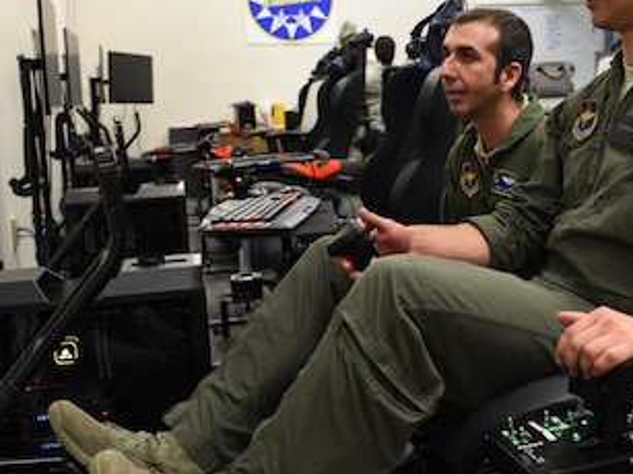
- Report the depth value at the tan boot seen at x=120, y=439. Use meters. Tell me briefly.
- 1.54 metres, roughly.
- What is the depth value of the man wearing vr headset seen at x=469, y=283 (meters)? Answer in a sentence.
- I'd say 1.50 metres.
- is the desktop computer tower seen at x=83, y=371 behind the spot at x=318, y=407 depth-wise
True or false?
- True
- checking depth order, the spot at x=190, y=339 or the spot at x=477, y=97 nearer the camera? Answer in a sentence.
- It's the spot at x=190, y=339.
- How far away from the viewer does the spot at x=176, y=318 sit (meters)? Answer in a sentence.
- It's roughly 1.96 metres from the lens.
